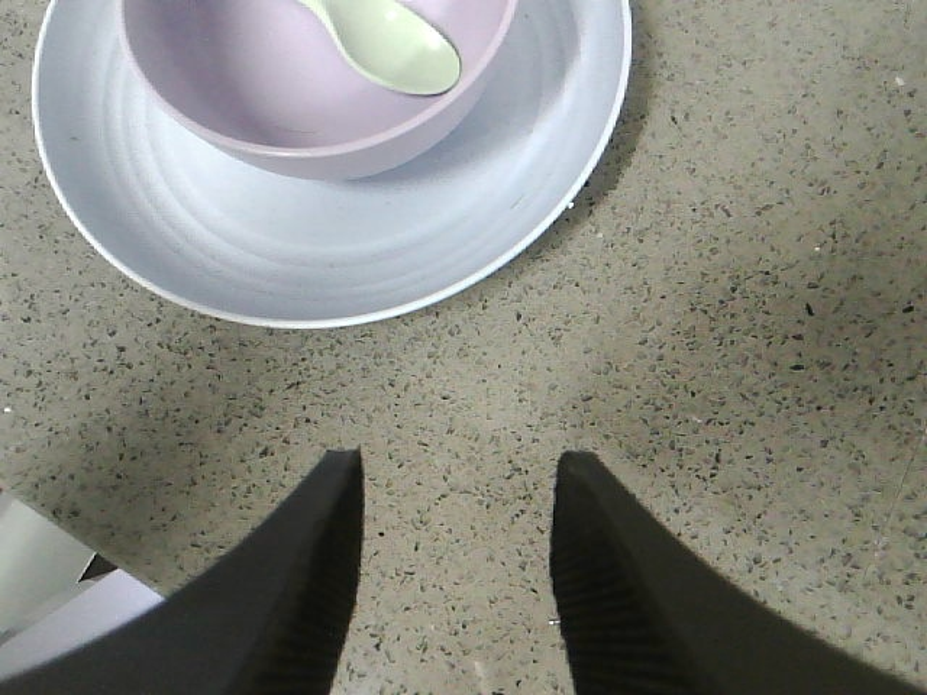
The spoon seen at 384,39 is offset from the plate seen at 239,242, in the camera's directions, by 0.052 m right, 0.078 m up and 0.010 m forward.
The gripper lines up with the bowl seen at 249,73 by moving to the left.
